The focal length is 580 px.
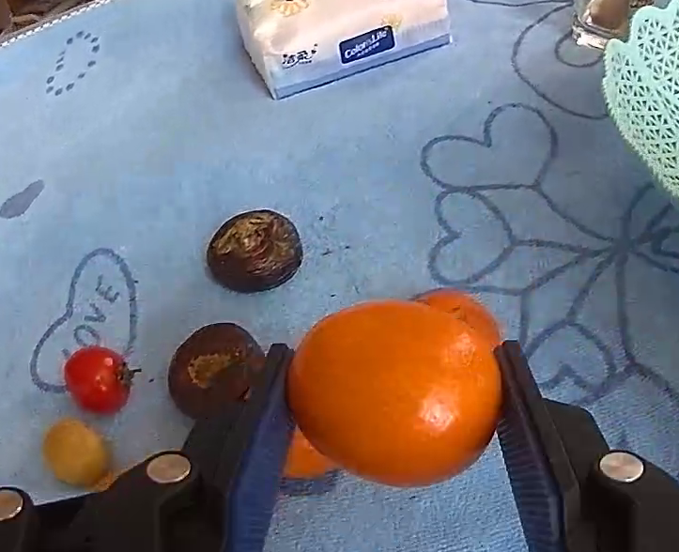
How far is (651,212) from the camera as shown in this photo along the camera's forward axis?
24.0 centimetres

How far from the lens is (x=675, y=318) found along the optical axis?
0.203 metres

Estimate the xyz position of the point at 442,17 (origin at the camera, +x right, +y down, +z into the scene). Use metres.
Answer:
(0.066, -0.168, 0.345)

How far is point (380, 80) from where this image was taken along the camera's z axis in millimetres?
340

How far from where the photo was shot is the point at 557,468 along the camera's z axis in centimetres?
7.6

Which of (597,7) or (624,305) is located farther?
(597,7)

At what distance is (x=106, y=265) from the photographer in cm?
28.2

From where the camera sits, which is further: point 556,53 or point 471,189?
point 556,53

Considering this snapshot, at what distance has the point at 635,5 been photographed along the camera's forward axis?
0.294m

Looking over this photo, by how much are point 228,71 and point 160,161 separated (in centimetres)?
9.8

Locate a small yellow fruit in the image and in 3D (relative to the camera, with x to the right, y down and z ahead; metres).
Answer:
(74, 451), at (-0.101, 0.068, 0.197)

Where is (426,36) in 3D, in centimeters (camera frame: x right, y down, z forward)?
(5.5, -15.5, 35.0)

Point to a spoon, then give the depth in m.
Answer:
(617, 0), 0.298 m

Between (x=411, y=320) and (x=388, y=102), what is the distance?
0.242 m

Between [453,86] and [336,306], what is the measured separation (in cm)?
16.1

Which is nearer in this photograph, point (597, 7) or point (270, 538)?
point (270, 538)

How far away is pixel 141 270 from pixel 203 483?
0.705 ft

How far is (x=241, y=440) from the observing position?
0.086 metres

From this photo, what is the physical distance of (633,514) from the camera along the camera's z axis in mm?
64

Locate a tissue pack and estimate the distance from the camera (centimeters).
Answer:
(345, 23), 32.7 centimeters
